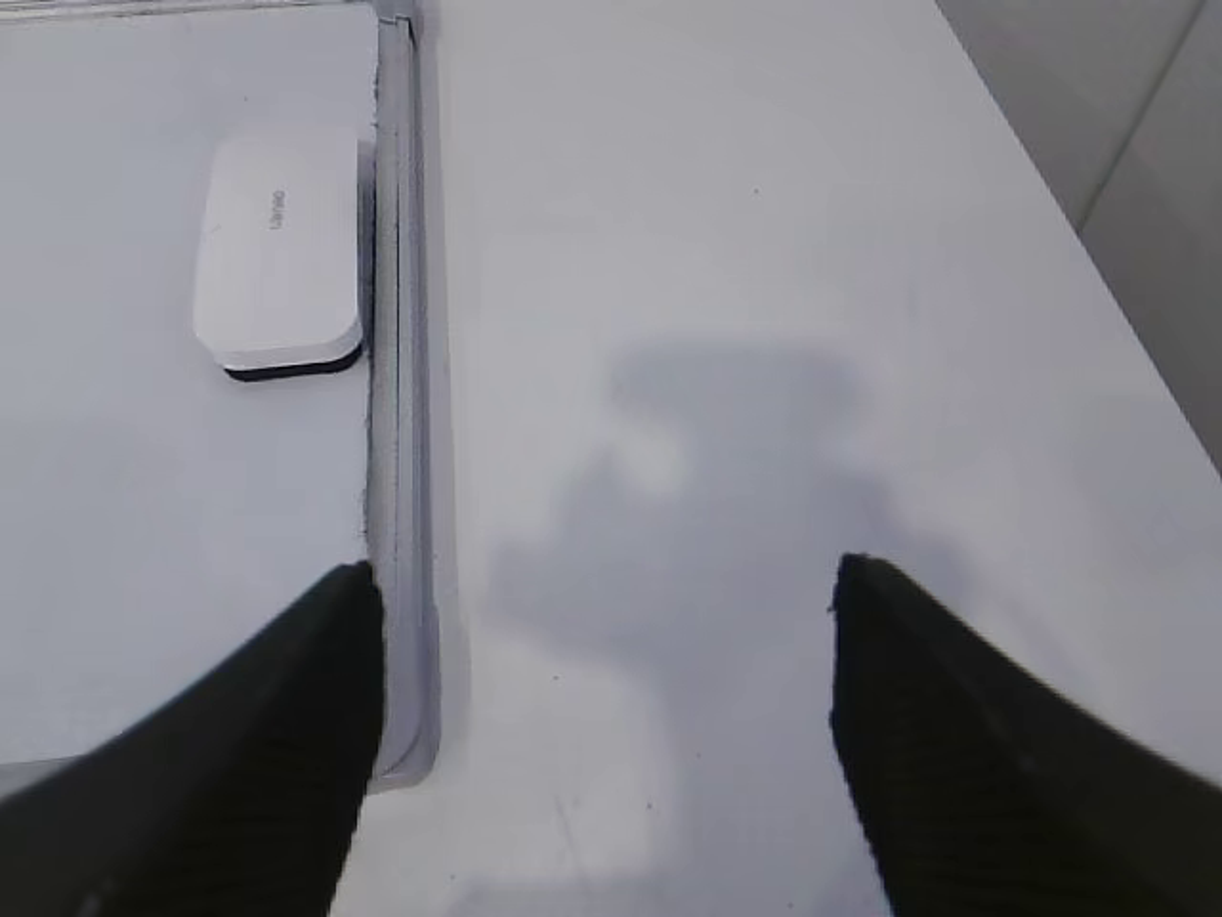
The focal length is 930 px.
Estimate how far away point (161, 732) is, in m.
0.080
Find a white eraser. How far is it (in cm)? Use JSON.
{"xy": [277, 268], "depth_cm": 37.4}
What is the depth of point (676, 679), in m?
0.315
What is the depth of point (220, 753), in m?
0.077
